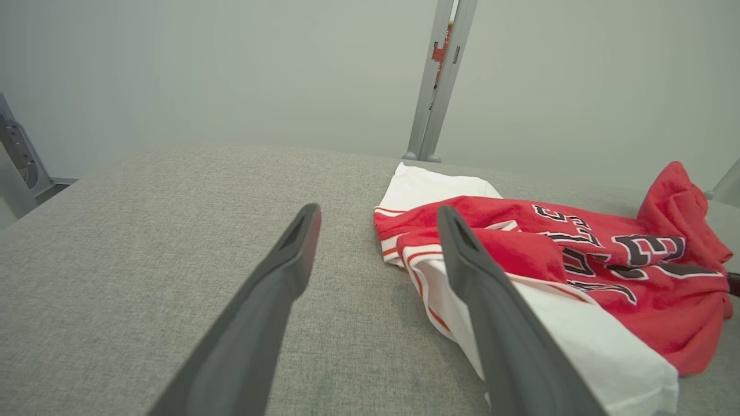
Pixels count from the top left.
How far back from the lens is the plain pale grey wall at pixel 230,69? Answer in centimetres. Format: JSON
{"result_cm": 60.6}
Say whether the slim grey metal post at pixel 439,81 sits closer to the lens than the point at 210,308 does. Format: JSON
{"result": false}
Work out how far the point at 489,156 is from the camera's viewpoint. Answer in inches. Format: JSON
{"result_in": 29.5}
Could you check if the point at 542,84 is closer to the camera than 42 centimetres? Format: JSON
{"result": false}
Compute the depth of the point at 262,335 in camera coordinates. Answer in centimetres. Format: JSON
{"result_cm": 6.3}
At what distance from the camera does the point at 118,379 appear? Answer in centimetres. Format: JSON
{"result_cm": 14.2}
